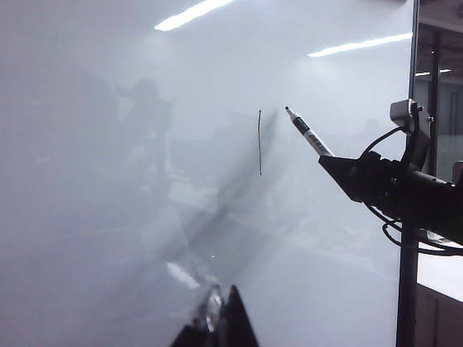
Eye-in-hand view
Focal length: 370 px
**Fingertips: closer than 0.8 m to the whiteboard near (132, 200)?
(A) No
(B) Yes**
B

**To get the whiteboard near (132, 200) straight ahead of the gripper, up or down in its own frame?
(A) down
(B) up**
A

